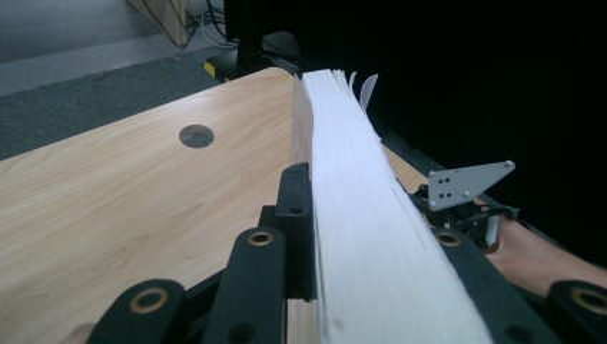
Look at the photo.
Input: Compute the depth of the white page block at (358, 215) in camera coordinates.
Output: approx. 8.0cm
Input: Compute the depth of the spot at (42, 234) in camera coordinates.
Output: approx. 32.6cm
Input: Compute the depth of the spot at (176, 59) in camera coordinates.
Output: approx. 155.3cm
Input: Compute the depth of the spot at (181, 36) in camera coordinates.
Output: approx. 159.9cm
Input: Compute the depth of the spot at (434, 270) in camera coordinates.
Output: approx. 6.4cm
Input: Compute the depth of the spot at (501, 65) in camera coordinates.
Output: approx. 90.6cm
